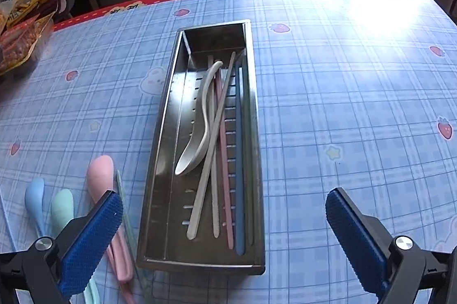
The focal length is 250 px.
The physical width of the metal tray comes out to 0.095 m.
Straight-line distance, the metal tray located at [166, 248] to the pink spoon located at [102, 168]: 0.108 m.
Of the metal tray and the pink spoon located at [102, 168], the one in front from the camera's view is the metal tray.
